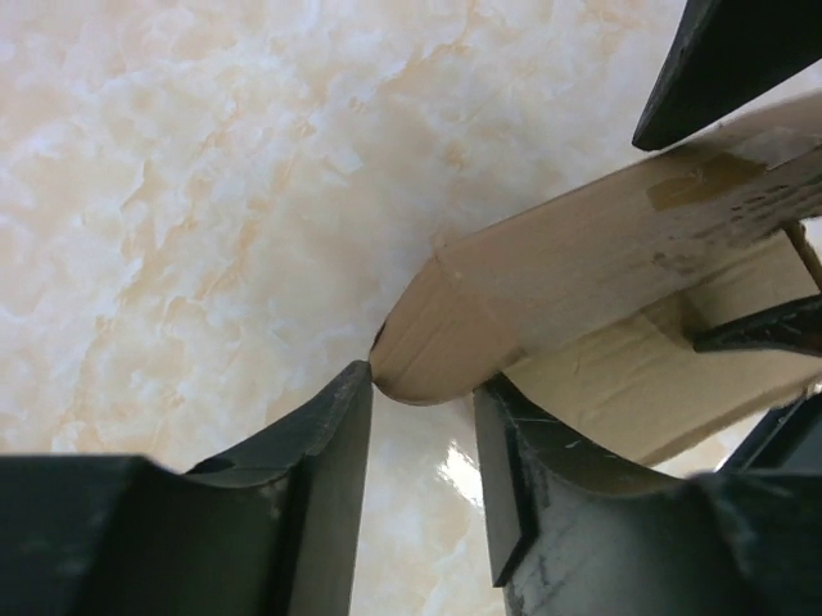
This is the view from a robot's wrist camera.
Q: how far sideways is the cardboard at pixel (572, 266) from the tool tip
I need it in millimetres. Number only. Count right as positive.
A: 39
